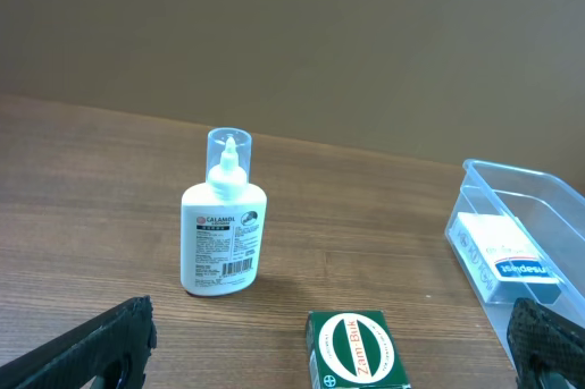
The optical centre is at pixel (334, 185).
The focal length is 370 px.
Q: Tell me the x, y and z of the bottle as seen from the camera, in centimetres, with x right, y down, z forward.
A: (-8.0, 3.3, 27.3)
